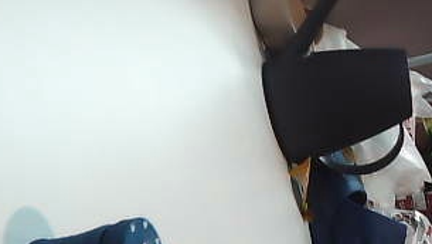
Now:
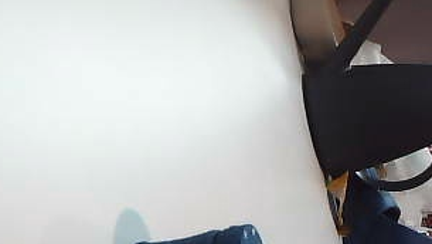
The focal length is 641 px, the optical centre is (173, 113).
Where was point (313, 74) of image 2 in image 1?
[273, 62]
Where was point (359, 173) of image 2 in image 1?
[322, 159]
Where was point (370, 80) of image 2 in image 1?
[327, 66]
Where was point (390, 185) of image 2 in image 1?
[354, 169]
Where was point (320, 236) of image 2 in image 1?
[278, 223]
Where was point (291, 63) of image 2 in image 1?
[248, 51]
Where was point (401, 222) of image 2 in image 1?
[370, 205]
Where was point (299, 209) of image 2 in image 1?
[252, 197]
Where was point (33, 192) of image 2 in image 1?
out of view
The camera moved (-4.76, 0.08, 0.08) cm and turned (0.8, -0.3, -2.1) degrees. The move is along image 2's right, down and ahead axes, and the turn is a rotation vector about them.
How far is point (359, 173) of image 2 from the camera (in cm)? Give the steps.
Match in image 1: (322, 159)
Lens distortion: small
Without the rotation = (322, 159) rotated by (-0.8, 0.3, 2.1) degrees = (324, 174)
Disparity in x = 324 - 359 = -35 px
Pixels from centre = 324 - 173 = 151 px
Depth = (focal length * move right - pixels from centre * move ahead) / disparity = (641 * (-4.76) - 151 * 0.08) / (-35) = (-3051.16 - 12.08) / (-35) = -3063.24 / (-35) = 87.5 cm
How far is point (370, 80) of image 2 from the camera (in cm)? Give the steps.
Match in image 1: (327, 66)
Lens distortion: small
Without the rotation = (327, 66) rotated by (-0.8, 0.3, 2.1) degrees = (332, 81)
Disparity in x = 332 - 370 = -38 px
Pixels from centre = 332 - 173 = 159 px
Depth = (focal length * move right - pixels from centre * move ahead) / disparity = (641 * (-4.76) - 159 * 0.08) / (-38) = (-3051.16 - 12.72) / (-38) = -3063.88 / (-38) = 80.6 cm
